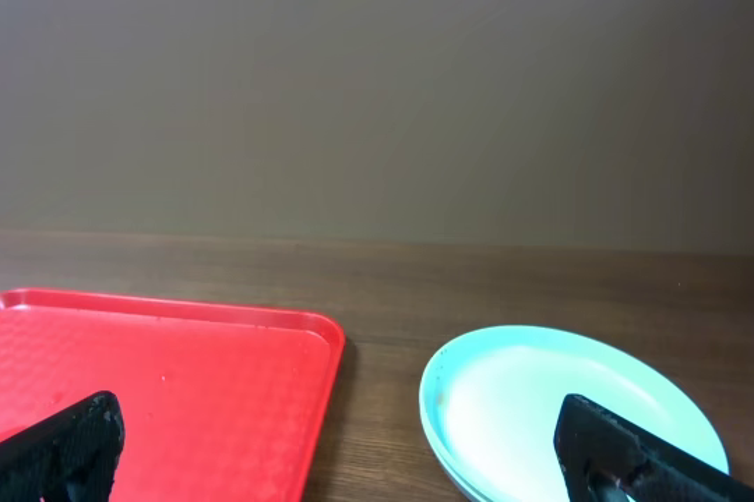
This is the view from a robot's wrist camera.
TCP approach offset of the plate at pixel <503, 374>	226 millimetres
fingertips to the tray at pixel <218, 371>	324 millimetres
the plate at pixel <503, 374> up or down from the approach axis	Down
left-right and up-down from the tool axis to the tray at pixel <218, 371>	106 millimetres to the left; 188 millimetres down
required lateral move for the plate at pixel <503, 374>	Right
